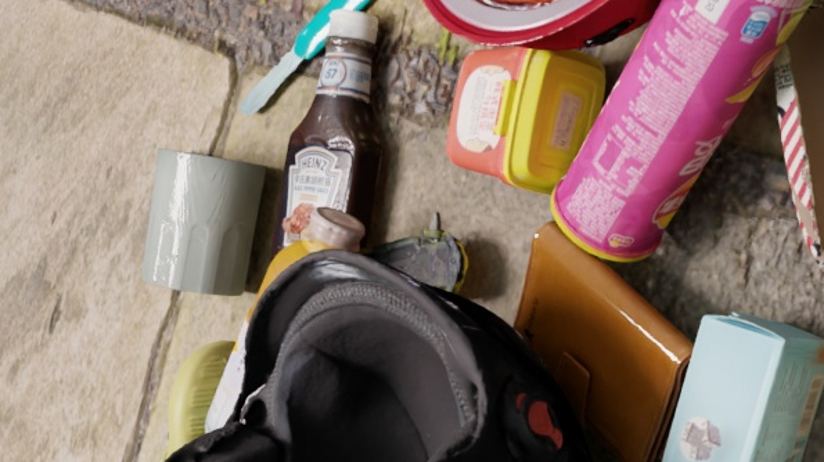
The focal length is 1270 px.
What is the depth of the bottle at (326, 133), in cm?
92.4
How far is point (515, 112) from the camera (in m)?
0.766
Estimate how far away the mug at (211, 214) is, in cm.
99.3
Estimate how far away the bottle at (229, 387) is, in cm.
87.3
